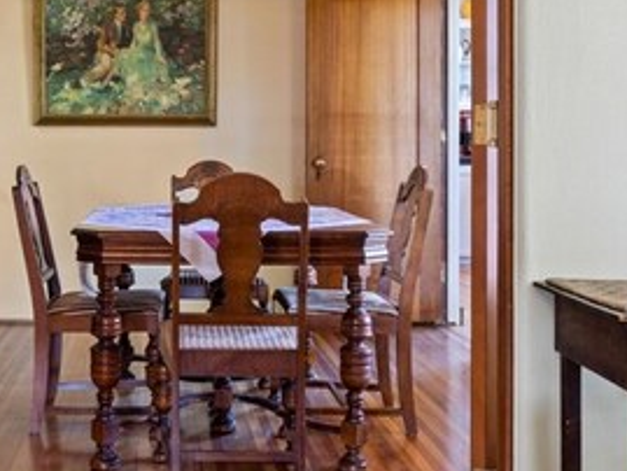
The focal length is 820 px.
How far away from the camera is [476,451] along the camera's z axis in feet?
6.38

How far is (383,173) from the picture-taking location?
16.0 ft

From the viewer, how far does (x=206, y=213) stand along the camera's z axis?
7.66ft

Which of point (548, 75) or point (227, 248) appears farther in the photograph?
point (227, 248)

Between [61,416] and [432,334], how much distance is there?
2326 mm

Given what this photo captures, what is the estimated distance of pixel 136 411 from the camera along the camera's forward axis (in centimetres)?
311

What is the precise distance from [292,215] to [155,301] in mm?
884

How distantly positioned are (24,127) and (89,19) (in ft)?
2.45

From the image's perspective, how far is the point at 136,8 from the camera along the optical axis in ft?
15.3

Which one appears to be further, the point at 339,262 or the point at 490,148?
the point at 339,262

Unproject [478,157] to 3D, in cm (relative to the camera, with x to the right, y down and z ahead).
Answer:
(36, -18, 192)

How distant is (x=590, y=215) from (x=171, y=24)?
3378mm

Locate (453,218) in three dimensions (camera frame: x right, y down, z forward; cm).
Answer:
(79, -12, 510)

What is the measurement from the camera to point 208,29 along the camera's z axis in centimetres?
474

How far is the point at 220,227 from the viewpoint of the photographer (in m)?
2.41

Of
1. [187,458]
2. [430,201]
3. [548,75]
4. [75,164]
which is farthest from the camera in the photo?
[75,164]

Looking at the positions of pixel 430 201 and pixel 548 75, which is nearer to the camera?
pixel 548 75

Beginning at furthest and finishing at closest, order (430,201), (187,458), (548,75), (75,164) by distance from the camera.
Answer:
(75,164) → (430,201) → (187,458) → (548,75)

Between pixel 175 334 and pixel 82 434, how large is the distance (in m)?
0.84

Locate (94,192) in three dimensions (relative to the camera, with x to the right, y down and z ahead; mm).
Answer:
(-1300, -250, 4764)

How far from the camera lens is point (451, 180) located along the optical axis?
5.06m

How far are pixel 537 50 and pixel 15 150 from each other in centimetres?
361

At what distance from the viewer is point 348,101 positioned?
480cm
